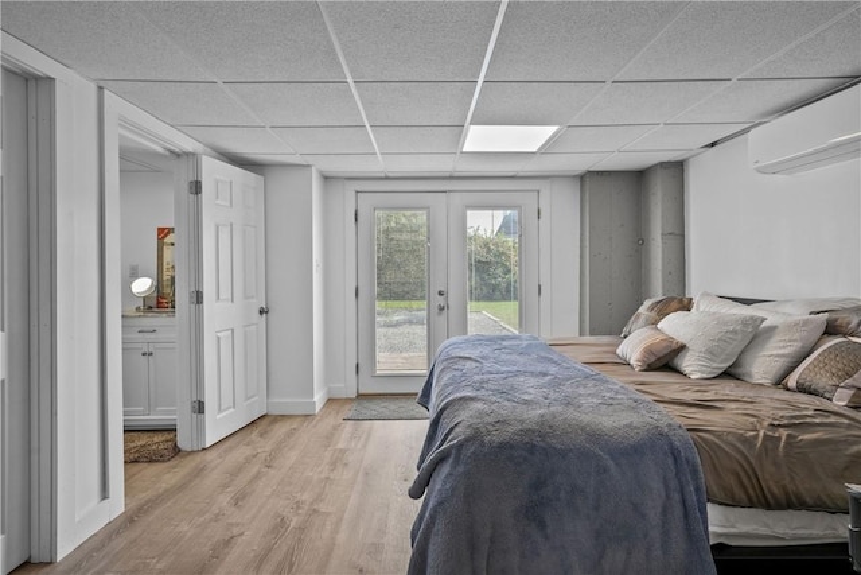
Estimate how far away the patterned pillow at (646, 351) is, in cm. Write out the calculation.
Edges: (629, 334), (667, 363)
Real size ≈ 24.4 cm
Size in the image = √((667 − 629)² + (363 − 334)²) = 48 px
Focal length ≈ 540 px
Distance from the camera = focal length × real size ÷ size in the image = 540 × 24.4 ÷ 48 = 274.5 cm
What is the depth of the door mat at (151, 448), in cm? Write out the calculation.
Edges: (124, 449), (178, 448)
Real size ≈ 38.3 cm
Size in the image = √((178 − 124)² + (449 − 448)²) = 54 px
Distance from the camera = focal length × real size ÷ size in the image = 540 × 38.3 ÷ 54 = 383.0 cm
